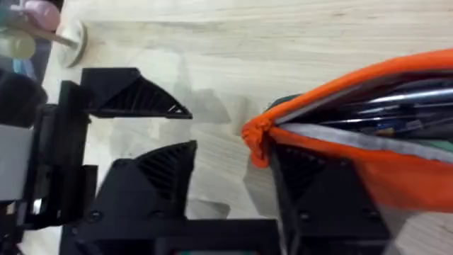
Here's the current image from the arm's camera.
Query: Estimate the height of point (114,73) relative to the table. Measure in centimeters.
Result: 13.3
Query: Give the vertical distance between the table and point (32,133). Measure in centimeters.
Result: 17.3
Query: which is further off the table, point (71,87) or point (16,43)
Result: point (71,87)
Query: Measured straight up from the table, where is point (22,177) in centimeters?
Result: 17.5
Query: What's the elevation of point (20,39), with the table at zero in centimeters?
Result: 9.2
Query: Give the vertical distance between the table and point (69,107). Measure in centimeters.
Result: 15.5
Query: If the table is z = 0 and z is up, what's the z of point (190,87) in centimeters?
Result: 0.0
